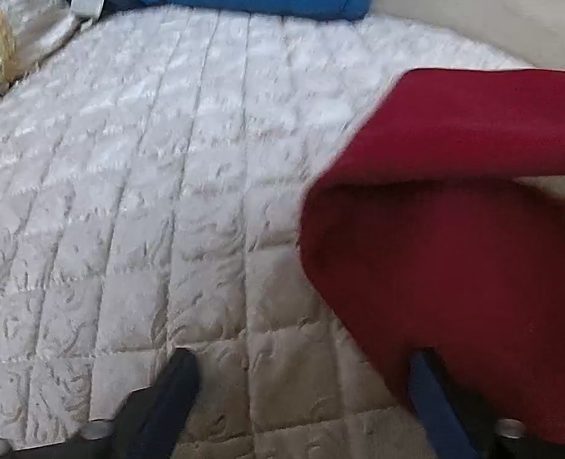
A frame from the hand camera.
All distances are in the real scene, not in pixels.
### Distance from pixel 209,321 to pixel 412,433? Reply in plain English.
As the crow flies, pixel 412,433 to pixel 209,321 is 82 mm.

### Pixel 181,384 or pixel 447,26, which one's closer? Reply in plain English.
In this photo, of pixel 447,26 and pixel 181,384, the one closer to the camera is pixel 181,384.

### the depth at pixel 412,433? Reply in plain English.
Pixel 412,433 sits 106 mm from the camera.

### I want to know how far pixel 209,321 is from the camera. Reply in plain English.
The z-distance from the camera to pixel 209,321 is 135 mm.

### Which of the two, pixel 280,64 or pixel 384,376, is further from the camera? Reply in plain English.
Between pixel 280,64 and pixel 384,376, the object deeper in the scene is pixel 280,64.

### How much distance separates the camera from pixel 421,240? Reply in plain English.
The range from the camera to pixel 421,240 is 136 mm.

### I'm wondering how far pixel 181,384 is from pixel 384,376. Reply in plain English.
From pixel 384,376 to pixel 181,384 it is 67 mm.

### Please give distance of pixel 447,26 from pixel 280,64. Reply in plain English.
The distance of pixel 447,26 from pixel 280,64 is about 219 mm.

